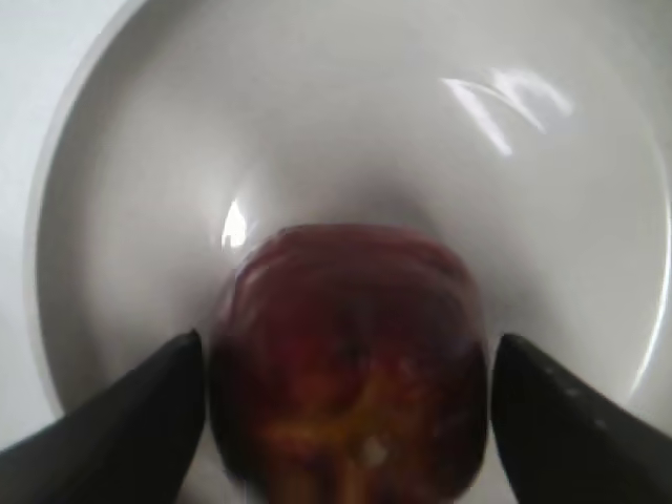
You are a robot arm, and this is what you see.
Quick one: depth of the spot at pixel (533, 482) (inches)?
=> 3.9 in
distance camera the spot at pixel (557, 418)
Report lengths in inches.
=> 3.5 in
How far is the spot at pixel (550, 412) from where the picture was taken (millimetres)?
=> 91 mm
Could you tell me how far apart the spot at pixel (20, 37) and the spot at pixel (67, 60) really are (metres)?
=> 0.014 m
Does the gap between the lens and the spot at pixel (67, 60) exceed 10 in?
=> no
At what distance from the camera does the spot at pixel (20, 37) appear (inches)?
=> 5.7 in
